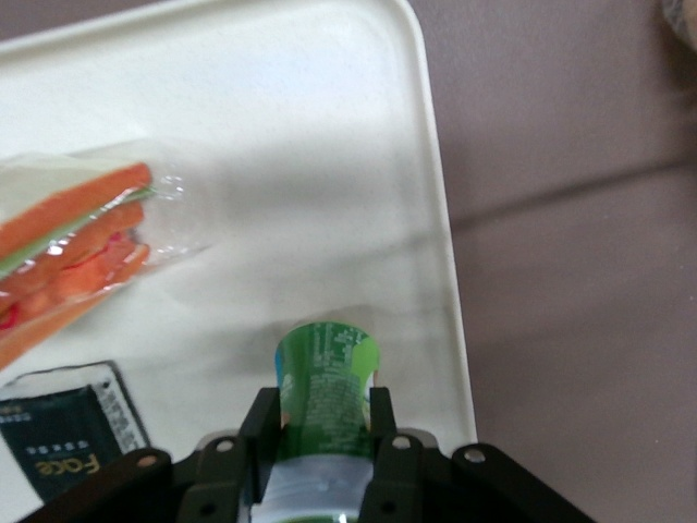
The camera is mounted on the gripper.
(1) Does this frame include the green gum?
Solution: Yes.
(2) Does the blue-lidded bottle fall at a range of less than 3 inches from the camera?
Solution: I don't see a blue-lidded bottle.
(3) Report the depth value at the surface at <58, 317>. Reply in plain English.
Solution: About 6.2 inches from the camera.
